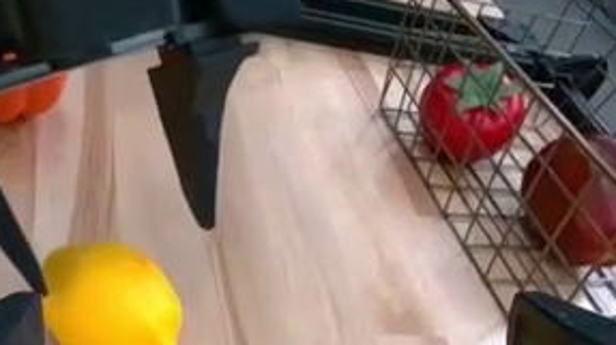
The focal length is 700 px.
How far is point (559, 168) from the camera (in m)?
0.448
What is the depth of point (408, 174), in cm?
48.8
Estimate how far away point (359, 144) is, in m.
0.498
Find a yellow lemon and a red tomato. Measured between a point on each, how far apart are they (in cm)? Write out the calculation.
Yellow lemon: pixel (114, 316), depth ~ 27.9 cm
Red tomato: pixel (473, 108), depth ~ 46.8 cm
Offset across the image ~ 23.6 cm
Depth offset = 46.8 - 27.9 = 18.9 cm
Straight-line distance = sqrt(offset across the image**2 + depth offset**2) = sqrt(23.6**2 + 18.9**2) = 30.2 cm
